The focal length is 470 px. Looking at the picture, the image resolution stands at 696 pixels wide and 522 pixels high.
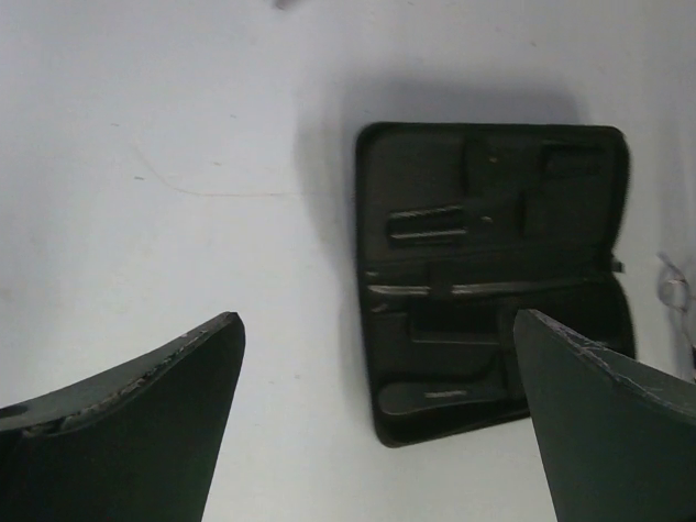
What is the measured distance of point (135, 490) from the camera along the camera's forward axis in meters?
0.088

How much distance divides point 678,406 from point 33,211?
1.032 ft

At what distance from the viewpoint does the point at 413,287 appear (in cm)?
32.2

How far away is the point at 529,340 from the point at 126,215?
248 millimetres

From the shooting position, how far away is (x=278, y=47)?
1.078ft

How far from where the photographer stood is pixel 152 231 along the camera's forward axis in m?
0.293

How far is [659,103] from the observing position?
1.364ft

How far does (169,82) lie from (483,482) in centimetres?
34.0

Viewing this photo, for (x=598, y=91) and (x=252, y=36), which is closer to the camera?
(x=252, y=36)

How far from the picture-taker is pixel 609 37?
410 mm

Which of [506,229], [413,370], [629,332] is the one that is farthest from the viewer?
[629,332]

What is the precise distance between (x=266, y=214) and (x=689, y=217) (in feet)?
1.238

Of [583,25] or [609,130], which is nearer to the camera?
[609,130]

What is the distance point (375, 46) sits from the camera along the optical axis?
0.347 metres

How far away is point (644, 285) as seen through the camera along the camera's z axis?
1.261 feet

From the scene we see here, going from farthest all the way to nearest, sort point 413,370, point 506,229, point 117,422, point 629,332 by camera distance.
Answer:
point 629,332
point 506,229
point 413,370
point 117,422

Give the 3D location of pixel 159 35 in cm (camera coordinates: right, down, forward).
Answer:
(-11.9, -14.4, 30.9)

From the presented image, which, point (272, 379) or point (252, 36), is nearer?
point (272, 379)

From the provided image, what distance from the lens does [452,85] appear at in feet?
1.182

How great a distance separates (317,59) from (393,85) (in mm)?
57

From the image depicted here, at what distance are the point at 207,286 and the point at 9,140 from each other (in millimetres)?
136

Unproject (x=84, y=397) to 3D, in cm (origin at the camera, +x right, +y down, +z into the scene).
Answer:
(-4.5, 2.4, 8.4)

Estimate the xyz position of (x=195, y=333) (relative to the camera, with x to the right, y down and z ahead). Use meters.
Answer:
(-0.039, 0.018, 0.123)
